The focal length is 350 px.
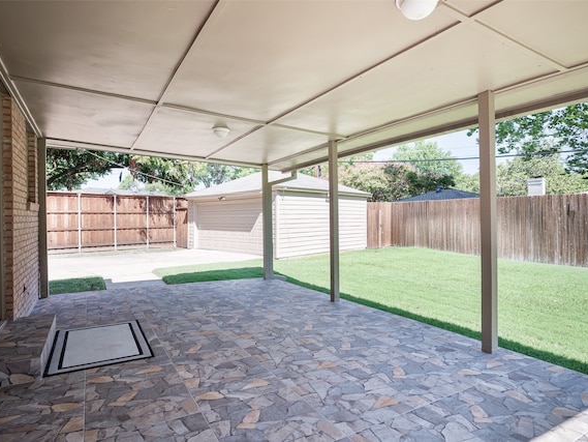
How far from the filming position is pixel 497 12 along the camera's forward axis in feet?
7.08

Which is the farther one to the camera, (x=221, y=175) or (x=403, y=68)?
(x=221, y=175)

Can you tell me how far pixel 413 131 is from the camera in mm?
4918

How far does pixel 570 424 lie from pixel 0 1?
4.38 m

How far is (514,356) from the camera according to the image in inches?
134

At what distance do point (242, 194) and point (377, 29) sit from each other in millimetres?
10573

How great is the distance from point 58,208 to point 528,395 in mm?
14670

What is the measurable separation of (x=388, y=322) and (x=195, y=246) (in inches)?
479

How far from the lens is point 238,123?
465 centimetres

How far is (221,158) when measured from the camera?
718cm

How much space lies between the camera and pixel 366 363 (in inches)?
125

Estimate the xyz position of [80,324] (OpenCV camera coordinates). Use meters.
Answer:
(-2.72, 1.31, 4.32)

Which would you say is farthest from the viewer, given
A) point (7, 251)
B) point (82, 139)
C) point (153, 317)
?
point (82, 139)

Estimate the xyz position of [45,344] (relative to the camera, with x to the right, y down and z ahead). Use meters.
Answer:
(-2.31, 1.15, 3.16)

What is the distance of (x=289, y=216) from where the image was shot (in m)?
11.8

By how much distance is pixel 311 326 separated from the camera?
14.0ft

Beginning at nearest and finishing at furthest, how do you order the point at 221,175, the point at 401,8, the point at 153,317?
1. the point at 401,8
2. the point at 153,317
3. the point at 221,175

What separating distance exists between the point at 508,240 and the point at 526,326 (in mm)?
6047

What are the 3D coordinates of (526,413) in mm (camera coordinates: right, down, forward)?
(1569, 1299, 2388)

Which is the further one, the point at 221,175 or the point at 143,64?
the point at 221,175

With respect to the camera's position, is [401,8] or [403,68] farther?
[403,68]

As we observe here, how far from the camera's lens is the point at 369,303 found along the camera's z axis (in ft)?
18.0

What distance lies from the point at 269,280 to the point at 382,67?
17.9ft
